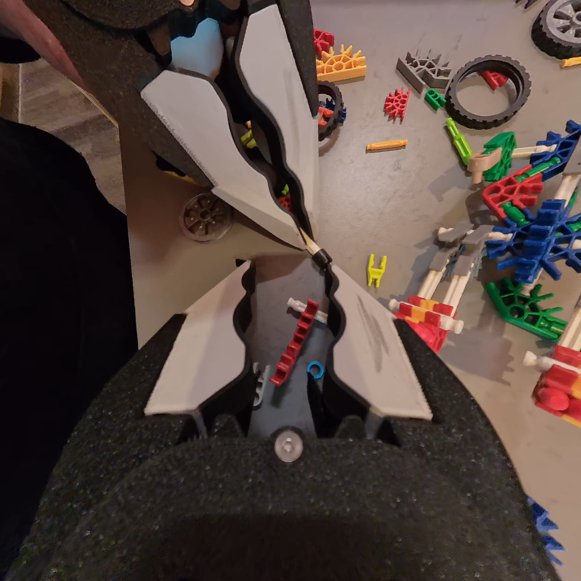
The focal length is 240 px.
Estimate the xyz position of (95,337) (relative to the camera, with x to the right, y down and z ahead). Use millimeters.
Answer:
(-124, 30, 156)

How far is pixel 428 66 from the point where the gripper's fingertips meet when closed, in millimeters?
167

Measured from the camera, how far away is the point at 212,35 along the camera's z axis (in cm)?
10.7

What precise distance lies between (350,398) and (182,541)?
46 millimetres

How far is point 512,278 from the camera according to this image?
138 millimetres

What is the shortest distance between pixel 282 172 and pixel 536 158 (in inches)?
5.28

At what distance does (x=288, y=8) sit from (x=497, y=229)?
0.447 ft

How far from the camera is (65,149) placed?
185mm

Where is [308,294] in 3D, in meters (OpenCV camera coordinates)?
(0.011, 0.002, 0.155)

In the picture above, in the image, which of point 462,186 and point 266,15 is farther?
point 462,186

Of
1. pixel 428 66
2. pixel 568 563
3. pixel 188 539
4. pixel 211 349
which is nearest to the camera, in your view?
pixel 188 539

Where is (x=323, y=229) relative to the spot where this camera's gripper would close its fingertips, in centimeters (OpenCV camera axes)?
(2.1, -2.5, 0.8)

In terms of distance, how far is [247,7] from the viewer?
0.306 feet

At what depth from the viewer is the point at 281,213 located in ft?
0.427

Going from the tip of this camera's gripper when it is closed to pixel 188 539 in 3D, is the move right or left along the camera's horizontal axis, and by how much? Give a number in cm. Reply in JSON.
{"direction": "left", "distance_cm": 1.7}

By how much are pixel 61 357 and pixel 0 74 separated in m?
2.499

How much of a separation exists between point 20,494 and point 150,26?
0.720 ft

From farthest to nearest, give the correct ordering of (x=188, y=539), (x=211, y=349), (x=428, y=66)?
(x=428, y=66) > (x=211, y=349) > (x=188, y=539)

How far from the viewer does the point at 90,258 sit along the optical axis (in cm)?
16.3

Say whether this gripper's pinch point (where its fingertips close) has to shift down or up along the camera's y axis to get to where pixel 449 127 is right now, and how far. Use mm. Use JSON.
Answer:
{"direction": "up", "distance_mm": 89}

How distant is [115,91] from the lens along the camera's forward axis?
0.088 meters

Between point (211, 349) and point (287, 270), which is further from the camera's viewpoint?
point (287, 270)

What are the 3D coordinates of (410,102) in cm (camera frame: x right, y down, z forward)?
(8.2, -12.9, 16.7)

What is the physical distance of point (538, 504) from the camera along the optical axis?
11.8 cm

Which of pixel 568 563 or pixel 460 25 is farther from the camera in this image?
pixel 460 25

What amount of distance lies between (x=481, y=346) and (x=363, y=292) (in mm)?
84

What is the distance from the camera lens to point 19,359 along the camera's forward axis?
123 mm
